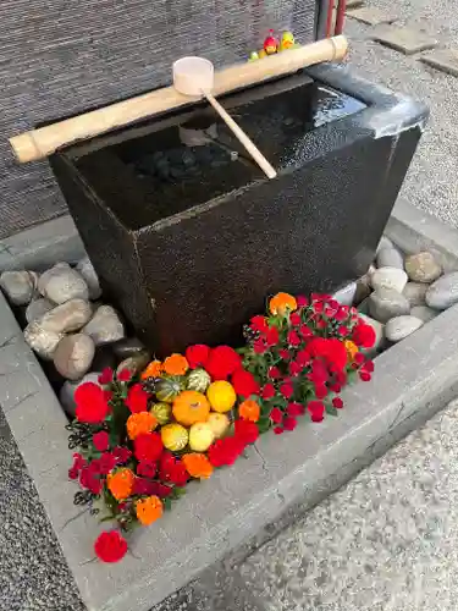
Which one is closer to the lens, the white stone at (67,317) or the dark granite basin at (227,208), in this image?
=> dark granite basin
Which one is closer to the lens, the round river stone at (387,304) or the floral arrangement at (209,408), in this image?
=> floral arrangement
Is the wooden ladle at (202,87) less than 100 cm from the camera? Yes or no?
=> No.
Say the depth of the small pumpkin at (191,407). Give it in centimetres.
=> 178.8
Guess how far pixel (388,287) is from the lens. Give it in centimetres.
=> 230.1
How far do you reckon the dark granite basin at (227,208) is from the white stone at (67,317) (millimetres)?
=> 610
